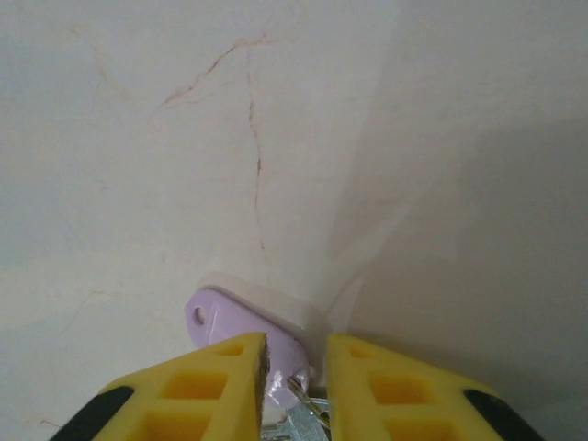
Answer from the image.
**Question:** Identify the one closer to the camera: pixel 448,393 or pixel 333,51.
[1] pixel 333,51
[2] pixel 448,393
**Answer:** 2

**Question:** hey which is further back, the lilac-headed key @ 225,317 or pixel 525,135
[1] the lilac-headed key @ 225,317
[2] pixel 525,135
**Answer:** 1

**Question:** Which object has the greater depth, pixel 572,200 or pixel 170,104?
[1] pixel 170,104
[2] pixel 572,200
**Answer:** 1

